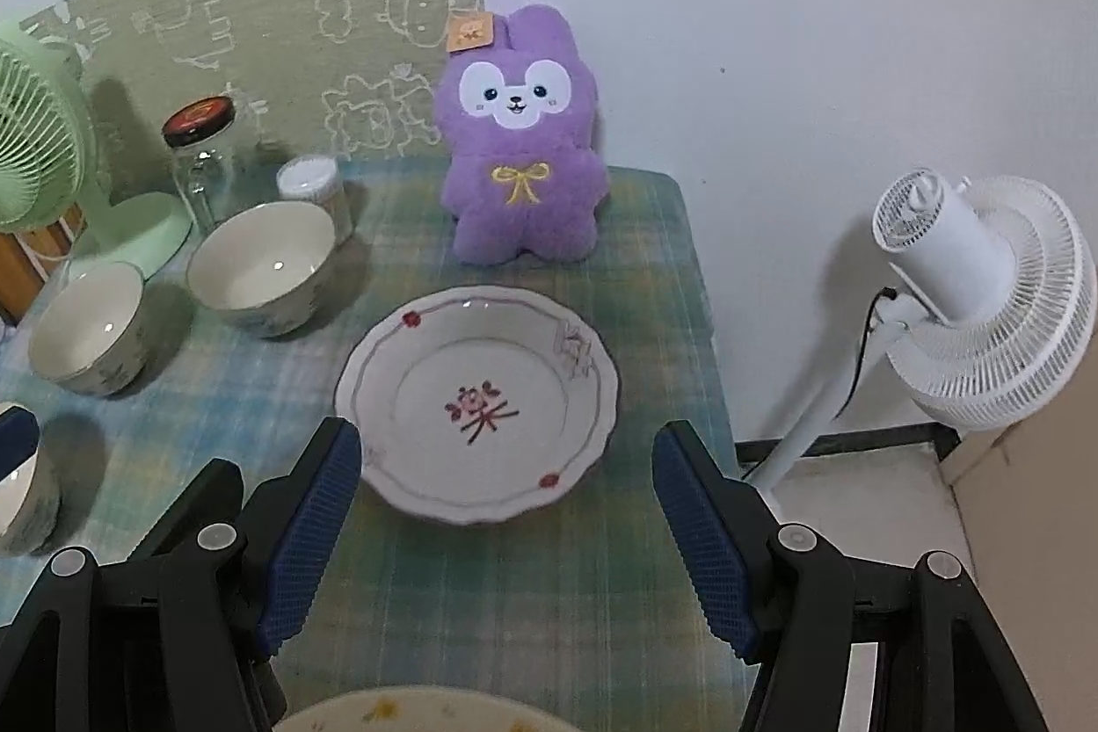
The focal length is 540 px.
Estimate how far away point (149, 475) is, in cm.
31.6
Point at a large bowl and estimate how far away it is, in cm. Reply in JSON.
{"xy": [262, 269], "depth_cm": 41.5}
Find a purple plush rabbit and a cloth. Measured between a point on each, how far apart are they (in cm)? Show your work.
Purple plush rabbit: at (516, 102), depth ≈ 40.6 cm
Cloth: at (570, 610), depth ≈ 25.5 cm
Gap in the image plane ≈ 32.0 cm
Depth gap = 40.6 − 25.5 = 15.1 cm
Distance = √(gap in the image plane² + depth gap²) = √(32.0² + 15.1²) = 35.4 cm
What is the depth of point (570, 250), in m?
0.434
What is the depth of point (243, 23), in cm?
45.0
